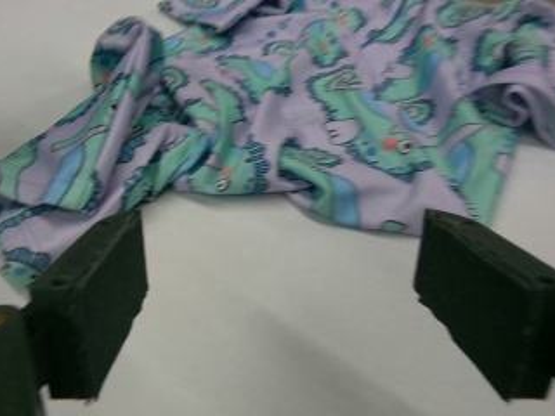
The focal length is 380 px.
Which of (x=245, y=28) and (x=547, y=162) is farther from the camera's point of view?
(x=245, y=28)

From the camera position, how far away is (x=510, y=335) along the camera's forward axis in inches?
2.81

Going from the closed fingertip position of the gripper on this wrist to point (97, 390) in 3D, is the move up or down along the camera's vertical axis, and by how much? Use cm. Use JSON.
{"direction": "down", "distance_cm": 2.7}

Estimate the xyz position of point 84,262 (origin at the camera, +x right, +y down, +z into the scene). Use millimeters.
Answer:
(-36, 10, 68)

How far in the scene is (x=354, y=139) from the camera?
0.754 ft

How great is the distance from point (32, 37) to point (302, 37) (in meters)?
0.249

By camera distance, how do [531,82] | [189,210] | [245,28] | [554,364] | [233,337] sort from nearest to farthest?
[554,364], [233,337], [189,210], [531,82], [245,28]

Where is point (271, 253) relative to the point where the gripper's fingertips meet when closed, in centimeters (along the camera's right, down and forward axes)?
(-0.3, 1.5, 6.2)

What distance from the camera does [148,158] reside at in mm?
190

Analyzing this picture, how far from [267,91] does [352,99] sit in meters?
0.058

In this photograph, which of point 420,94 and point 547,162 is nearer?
point 547,162

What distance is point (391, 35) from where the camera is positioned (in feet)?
1.065

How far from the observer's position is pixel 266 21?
0.339 metres

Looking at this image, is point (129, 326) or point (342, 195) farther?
point (342, 195)

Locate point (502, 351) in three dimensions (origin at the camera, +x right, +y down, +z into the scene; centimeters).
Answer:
(4.2, 2.7, 7.4)

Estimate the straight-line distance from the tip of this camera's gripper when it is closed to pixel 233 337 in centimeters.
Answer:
5.9

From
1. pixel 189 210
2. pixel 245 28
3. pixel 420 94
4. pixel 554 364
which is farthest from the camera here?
pixel 245 28

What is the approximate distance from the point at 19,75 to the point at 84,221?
19.6 cm

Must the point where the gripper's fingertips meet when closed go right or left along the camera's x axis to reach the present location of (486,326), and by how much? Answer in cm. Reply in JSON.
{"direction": "right", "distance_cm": 4.1}

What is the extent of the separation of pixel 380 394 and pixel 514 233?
109mm

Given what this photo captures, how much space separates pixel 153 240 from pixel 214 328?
55 mm

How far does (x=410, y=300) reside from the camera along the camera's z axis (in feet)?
0.531

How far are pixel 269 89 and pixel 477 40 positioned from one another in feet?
0.538

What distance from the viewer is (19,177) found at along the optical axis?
0.177 metres

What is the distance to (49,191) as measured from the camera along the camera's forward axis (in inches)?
6.62

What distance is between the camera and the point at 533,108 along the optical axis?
0.739 ft

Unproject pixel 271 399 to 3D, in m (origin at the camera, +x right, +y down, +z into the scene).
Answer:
(-0.002, 0.068, 0.133)
